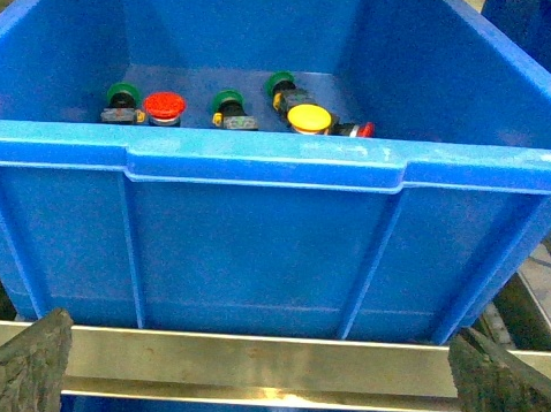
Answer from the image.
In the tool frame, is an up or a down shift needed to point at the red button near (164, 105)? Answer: down
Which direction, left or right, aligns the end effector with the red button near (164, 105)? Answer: left
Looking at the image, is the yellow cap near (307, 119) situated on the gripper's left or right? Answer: right
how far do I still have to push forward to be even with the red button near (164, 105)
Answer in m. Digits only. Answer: 0.430
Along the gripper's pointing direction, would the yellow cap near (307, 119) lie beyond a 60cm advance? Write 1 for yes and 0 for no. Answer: 0
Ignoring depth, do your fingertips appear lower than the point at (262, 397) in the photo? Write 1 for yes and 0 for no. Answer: 0
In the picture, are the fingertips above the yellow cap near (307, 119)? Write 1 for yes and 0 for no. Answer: 0
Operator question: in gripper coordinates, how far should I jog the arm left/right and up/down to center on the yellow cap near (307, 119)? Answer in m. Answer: right: 0.091 / down: 0.077
